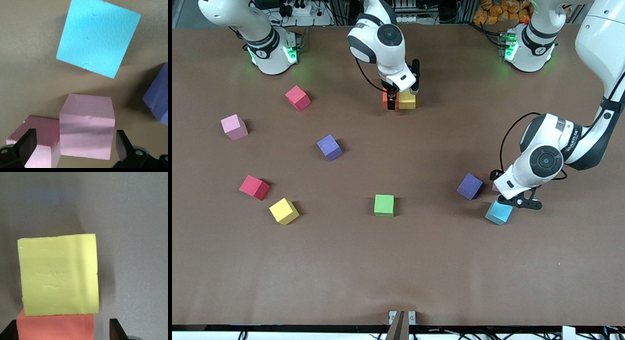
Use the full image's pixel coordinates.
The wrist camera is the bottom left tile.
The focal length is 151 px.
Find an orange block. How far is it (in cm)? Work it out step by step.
Pixel: (55, 336)
Edge pixels: (18, 334), (93, 334)
Size in pixels = 93 − 18 = 75 px
Physical size ≈ 6.4 cm
Distance from the camera = focal length × physical size ÷ size in pixels = 151 × 6.4 ÷ 75 = 12.9 cm
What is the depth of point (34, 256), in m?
0.119
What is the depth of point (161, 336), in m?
0.178
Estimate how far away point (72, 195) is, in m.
0.162
